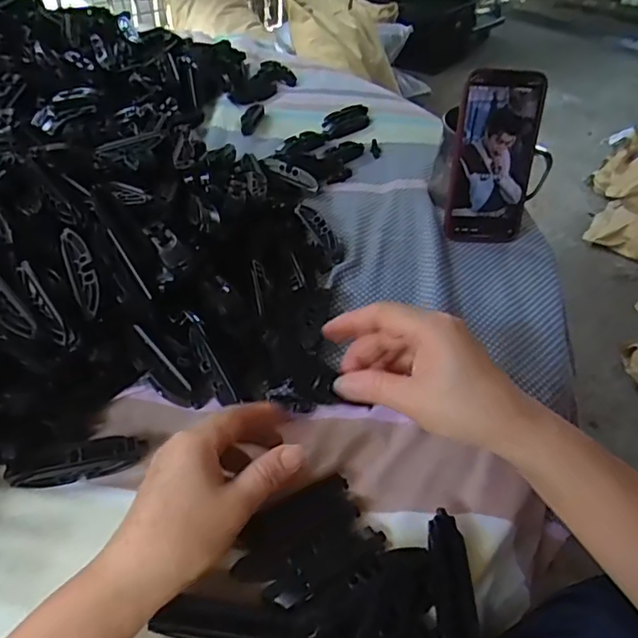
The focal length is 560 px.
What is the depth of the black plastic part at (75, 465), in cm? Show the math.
Edges: (4, 480), (147, 441)
Actual size across the line of sight ≈ 9.3 cm
Apparent size = √((147 − 4)² + (480 − 441)²) = 148 px
Depth = focal length × actual size / apparent size = 560 × 9.3 / 148 = 35.2 cm
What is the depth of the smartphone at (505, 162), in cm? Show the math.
Edges: (511, 69), (490, 241)
Actual size across the line of sight ≈ 16.7 cm
Apparent size = √((511 − 490)² + (241 − 69)²) = 173 px
Depth = focal length × actual size / apparent size = 560 × 16.7 / 173 = 54.1 cm
